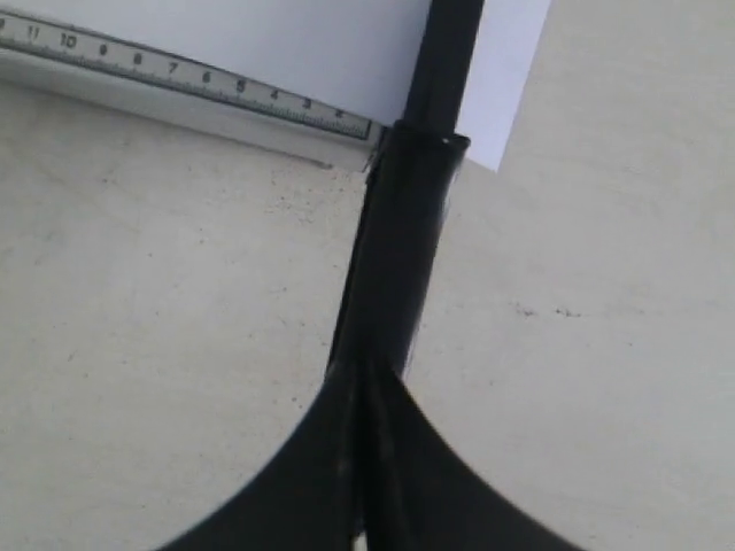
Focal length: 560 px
- farther from lens, point column 395, row 194 or point column 432, row 497: Point column 395, row 194.
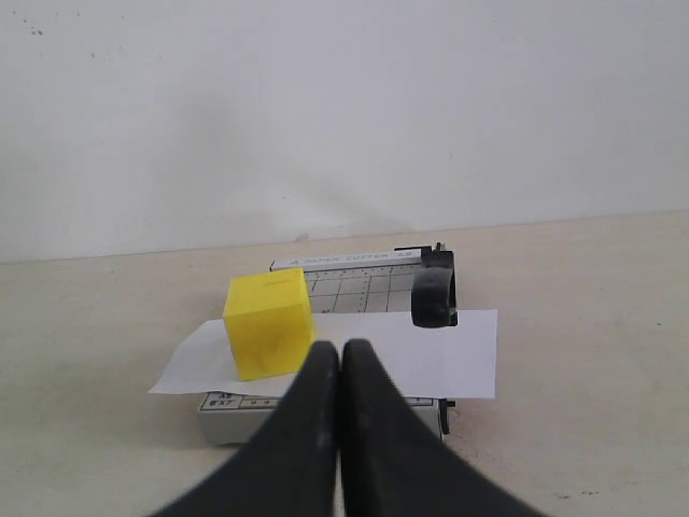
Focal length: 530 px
- farther from lens, point column 340, row 320 or point column 502, row 433: Point column 340, row 320.
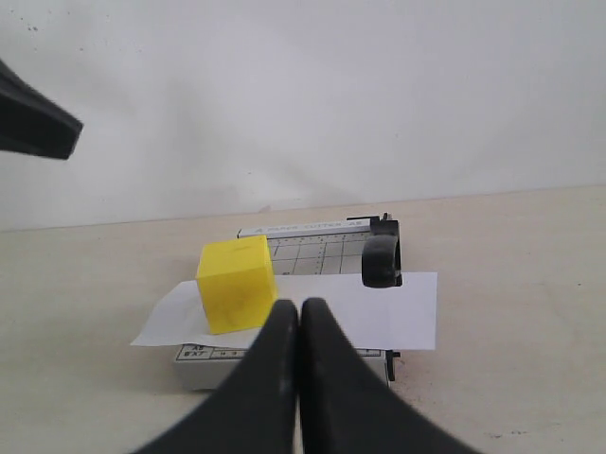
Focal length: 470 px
- farther from lens, point column 602, row 102 or point column 163, row 90: Point column 163, row 90.
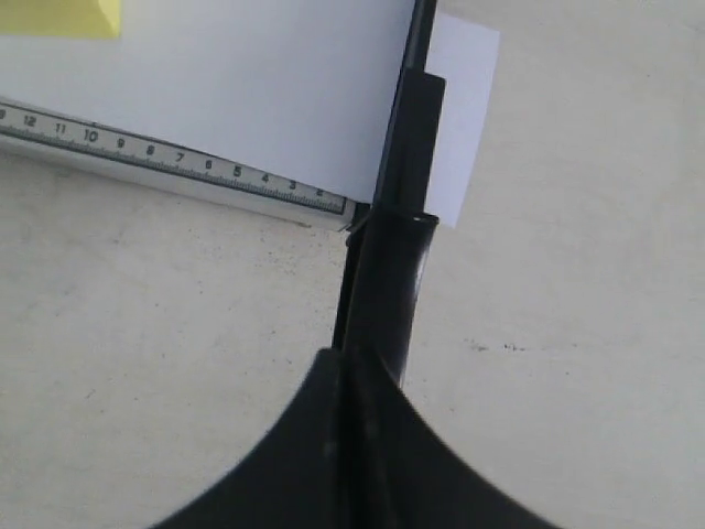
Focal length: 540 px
- farther from lens, point column 646, row 403 or point column 216, row 17: Point column 646, row 403.
